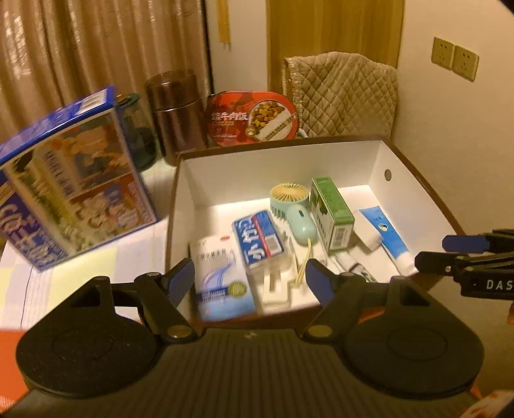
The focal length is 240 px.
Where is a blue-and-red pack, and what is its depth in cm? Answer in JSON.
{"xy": [258, 238], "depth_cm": 29.4}
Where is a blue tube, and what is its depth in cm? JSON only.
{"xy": [385, 238], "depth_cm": 33.9}
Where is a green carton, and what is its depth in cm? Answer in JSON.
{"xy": [332, 212], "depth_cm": 30.1}
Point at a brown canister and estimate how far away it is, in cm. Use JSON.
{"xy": [176, 109], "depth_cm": 42.4}
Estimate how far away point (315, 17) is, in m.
0.462
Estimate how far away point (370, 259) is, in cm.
32.6
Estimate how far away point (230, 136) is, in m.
0.526
